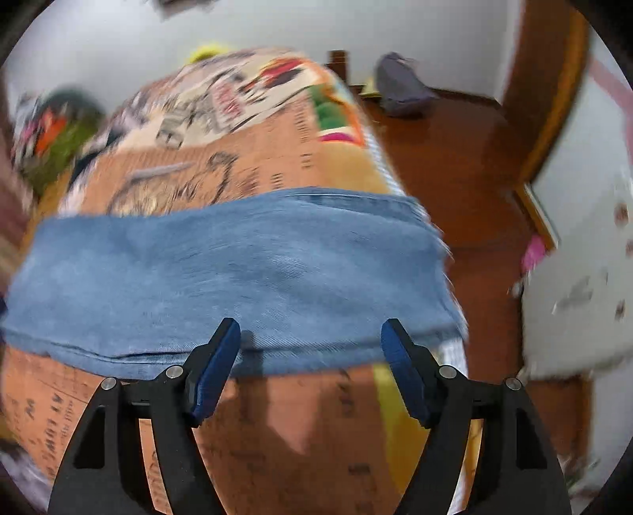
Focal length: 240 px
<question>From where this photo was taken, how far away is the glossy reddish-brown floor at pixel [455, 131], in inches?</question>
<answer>The glossy reddish-brown floor at pixel [455, 131] sits about 46.0 in away.</answer>
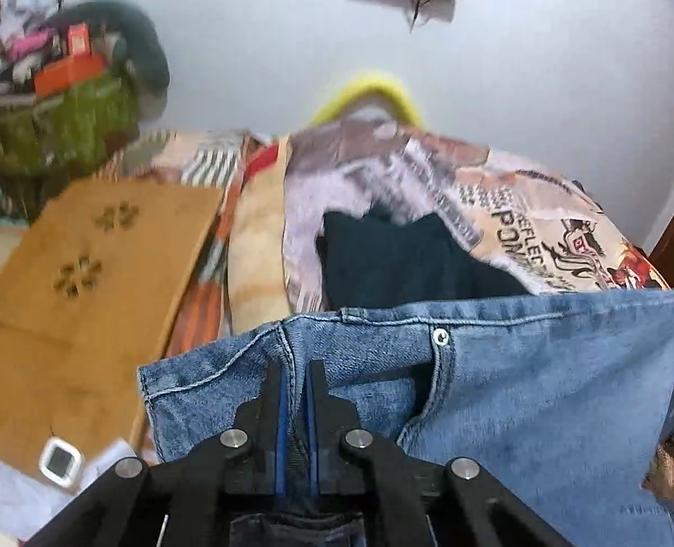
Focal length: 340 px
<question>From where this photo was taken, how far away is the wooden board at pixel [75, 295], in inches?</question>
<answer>The wooden board at pixel [75, 295] sits about 13.4 in away.</answer>
